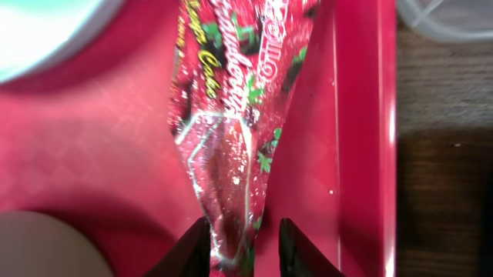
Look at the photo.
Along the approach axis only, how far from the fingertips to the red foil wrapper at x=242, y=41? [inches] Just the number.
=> 0.7
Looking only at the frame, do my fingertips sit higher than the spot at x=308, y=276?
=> yes
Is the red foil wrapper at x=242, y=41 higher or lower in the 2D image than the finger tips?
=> higher
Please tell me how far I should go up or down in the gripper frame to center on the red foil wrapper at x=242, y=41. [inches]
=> up by 2.6
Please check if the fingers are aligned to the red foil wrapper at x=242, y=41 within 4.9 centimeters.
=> no
